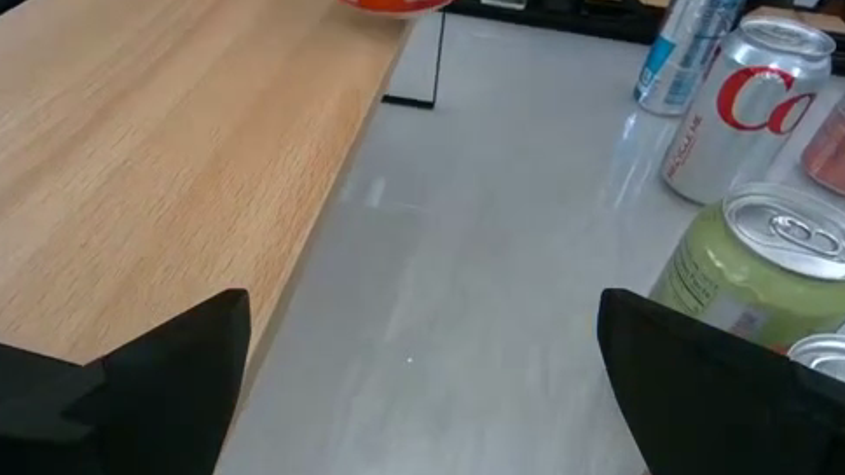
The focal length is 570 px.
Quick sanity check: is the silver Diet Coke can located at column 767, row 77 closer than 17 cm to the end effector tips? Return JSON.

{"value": false}

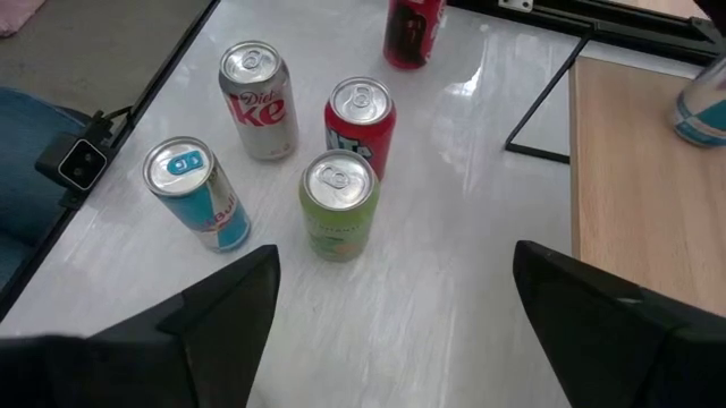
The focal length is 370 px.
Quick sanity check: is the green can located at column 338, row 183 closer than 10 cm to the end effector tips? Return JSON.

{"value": false}

